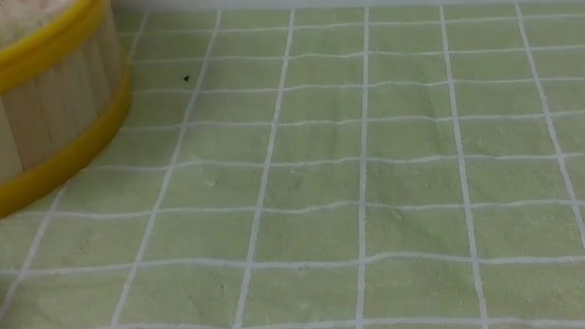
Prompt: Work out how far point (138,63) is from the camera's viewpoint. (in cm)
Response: Point (138,63) sits about 57.3 cm away.

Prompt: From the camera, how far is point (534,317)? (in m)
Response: It's roughly 0.351 m from the lens.

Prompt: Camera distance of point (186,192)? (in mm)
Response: Maybe 446 mm.

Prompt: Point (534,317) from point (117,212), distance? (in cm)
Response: Around 19.5 cm.

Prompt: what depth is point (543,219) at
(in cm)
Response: Looks like 40.4 cm.

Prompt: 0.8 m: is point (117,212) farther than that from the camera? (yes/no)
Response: No

